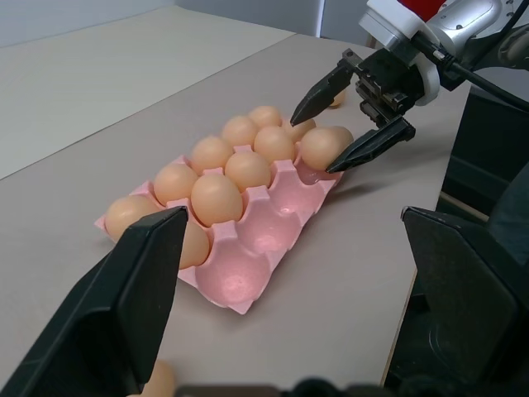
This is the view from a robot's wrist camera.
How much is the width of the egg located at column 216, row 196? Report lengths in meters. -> 0.037 m.
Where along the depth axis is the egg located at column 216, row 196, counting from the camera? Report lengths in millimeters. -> 240 mm.
